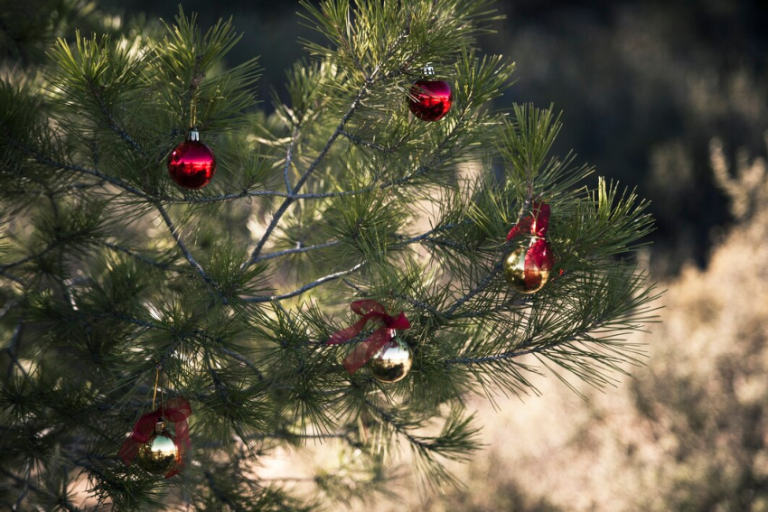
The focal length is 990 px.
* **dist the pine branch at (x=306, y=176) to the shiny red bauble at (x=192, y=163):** 0.18 m
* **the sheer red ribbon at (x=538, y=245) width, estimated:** 0.05 m
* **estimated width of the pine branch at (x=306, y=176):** 0.01 m
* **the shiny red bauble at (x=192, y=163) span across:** 0.06 m
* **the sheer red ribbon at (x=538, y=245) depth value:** 1.18 m
